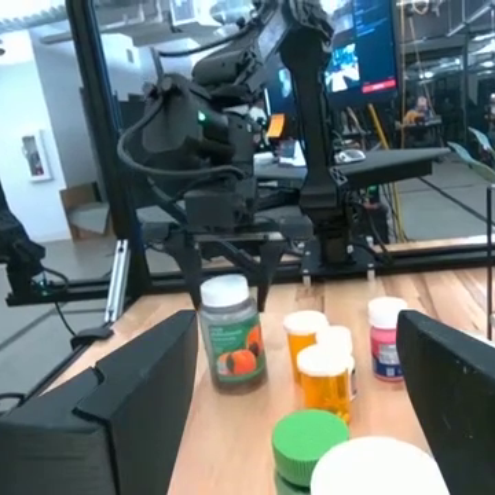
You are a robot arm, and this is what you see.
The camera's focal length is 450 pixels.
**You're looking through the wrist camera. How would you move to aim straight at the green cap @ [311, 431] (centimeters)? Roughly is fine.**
right 2 cm, down 13 cm

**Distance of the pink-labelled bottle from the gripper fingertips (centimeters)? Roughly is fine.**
36 cm

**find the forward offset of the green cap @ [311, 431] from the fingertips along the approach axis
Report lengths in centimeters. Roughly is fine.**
11 cm

